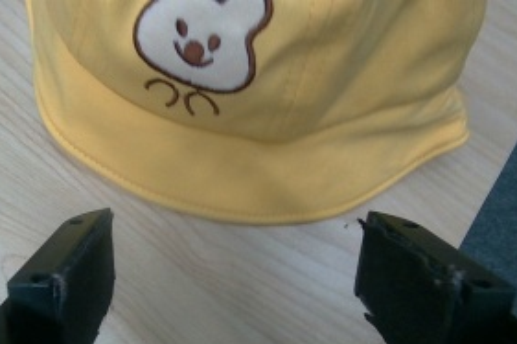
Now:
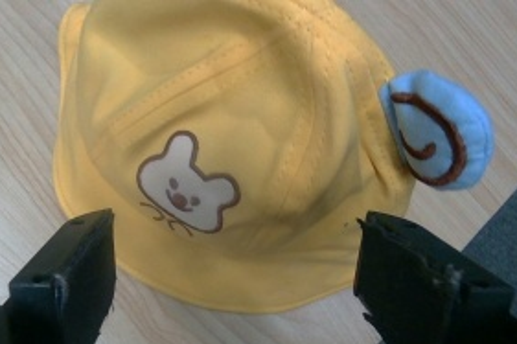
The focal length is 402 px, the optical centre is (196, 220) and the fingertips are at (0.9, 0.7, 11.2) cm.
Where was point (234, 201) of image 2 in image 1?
[266, 17]
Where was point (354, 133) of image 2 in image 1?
out of view
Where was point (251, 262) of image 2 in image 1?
[296, 149]
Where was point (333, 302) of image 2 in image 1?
[401, 192]
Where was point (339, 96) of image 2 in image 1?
out of view
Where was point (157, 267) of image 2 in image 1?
[183, 183]
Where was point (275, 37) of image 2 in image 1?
out of view
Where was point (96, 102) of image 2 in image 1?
out of view
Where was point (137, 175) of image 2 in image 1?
[133, 38]
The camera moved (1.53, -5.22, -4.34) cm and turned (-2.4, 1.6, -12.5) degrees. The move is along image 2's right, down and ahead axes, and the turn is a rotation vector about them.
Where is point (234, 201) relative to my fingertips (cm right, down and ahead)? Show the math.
Same point in image 1: (266, 17)
Lens distortion: small
Corrected for the turn = (266, 17) rotated by (2.4, -1.6, 12.5) degrees = (301, 16)
Parallax in y = 16 − 201 = -185 px
Pixels from centre = 16 − 220 = -204 px
Depth = (focal length × move down − pixels from centre × move ahead) / parallax = (402 × (-5.22) − (-204) × (-4.34)) / (-185) = (-2098.44 − 885.36) / (-185) = -2983.8 / (-185) = 16.1 cm
Right of the camera = (x − centre x) × depth / focal length = (234 − 196) × 16.1 / 402 = 1.5 cm
Down from the camera = (y − centre y) × depth / focal length = (201 − 220) × 16.1 / 402 = -0.8 cm
Offset = (right, down, depth) − fingertips = (1.5, -0.8, 16.1) − (0.9, 0.7, 11.2) = (0.6, -1.5, 4.9) cm
Between the fingers? no
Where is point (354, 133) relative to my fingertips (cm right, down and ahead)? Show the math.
Same point in image 1: out of view, so can't triangulate
Estimated depth ≈ 14.2 cm
Right of the camera = (x − centre x) × depth / focal length = (354 − 196) × 14.2 / 402 = 5.6 cm
Down from the camera = (y − centre y) × depth / focal length = (133 − 220) × 14.2 / 402 = -3.1 cm
Offset = (right, down, depth) − fingertips = (5.6, -3.1, 14.2) − (0.9, 0.7, 11.2) = (4.7, -3.8, 3.0) cm
Between the fingers? no
